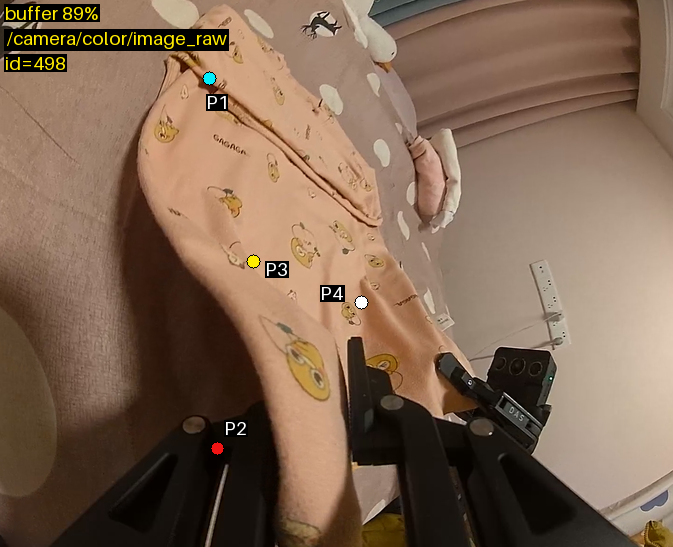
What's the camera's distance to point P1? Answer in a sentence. Relative to the camera, point P1 sits at a depth of 17.1 cm.
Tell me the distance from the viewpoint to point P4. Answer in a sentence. The depth of point P4 is 30.6 cm.
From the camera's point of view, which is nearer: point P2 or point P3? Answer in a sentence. Comparing point P2 with point P3, the nearer to the camera is point P2.
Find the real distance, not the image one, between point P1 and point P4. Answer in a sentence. As the crow flies, point P1 to point P4 is 26.0 cm.
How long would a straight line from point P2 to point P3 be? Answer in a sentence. Point P2 and point P3 are 13.4 cm apart.
